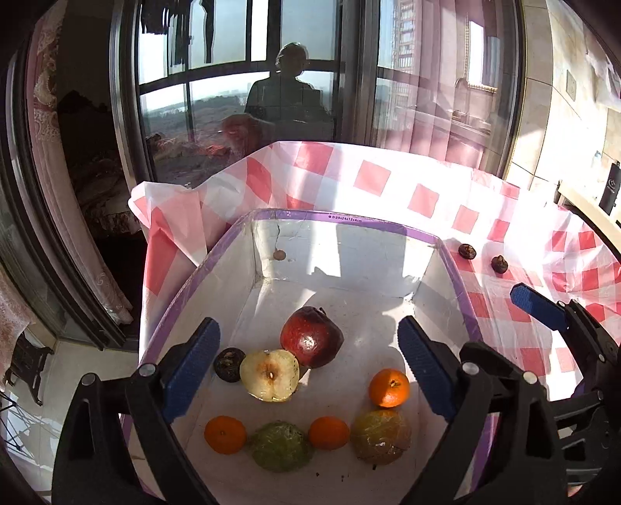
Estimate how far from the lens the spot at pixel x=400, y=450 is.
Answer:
Approximately 15.4 cm
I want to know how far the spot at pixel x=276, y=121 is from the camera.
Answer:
Approximately 47.1 cm
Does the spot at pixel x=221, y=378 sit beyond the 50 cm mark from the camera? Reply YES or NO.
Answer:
NO
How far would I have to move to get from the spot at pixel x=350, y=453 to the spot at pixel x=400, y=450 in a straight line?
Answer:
Approximately 5.2 cm
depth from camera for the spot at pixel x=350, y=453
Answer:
Approximately 17.7 cm
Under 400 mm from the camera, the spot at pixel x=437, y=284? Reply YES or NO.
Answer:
YES
